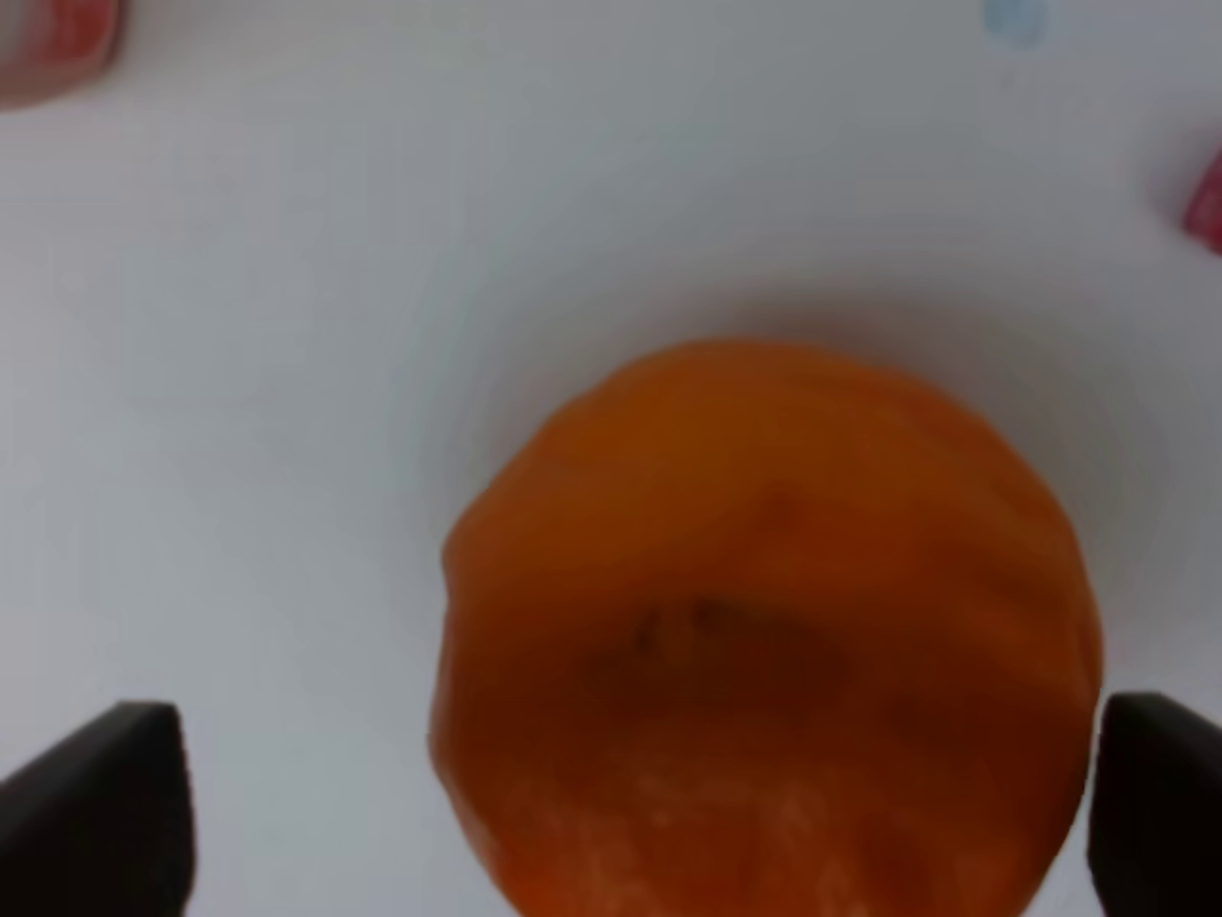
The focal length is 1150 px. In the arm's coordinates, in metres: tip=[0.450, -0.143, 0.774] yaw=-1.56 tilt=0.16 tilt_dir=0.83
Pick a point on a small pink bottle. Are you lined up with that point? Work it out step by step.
Small pink bottle: at (58, 42)
Where the gripper would land: (655, 762)
Gap right in the picture ≈ -0.073 m
Gap up in the picture ≈ 0.073 m
Picture right, in the arm's axes = (cos(yaw), sin(yaw)) = (cos(-1.56), sin(-1.56)) = (0.011, -1.000)
Picture up, in the arm's axes = (-sin(yaw), cos(yaw)) = (1.000, 0.011)
Move = gap right * picture right + gap up * picture up = -0.073 * (0.011, -1.000) + 0.073 * (1.000, 0.011) = (0.072, 0.074) m
Target = tip + move = (0.450, -0.143) + (0.072, 0.074) = (0.522, -0.069) m
Length of the move = sqrt(0.072^2 + 0.074^2) = 0.103 m
Lined up (within 0.02 m)? 0.103 >= 0.02, so no
